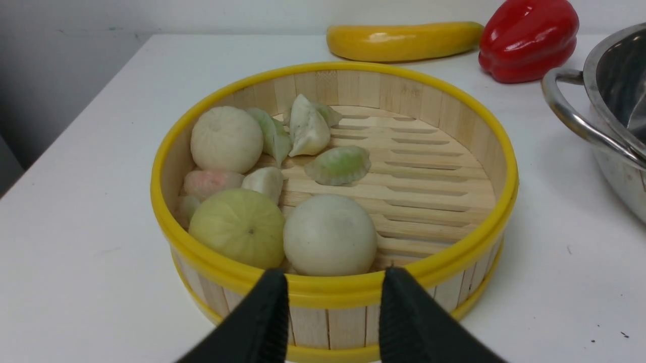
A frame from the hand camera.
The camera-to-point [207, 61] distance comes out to 0.511 m.
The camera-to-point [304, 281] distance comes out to 0.205 m.
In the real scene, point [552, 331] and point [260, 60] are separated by 0.392 m, point to point.
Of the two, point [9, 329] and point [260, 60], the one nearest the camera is point [9, 329].
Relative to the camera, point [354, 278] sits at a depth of 0.206 m.
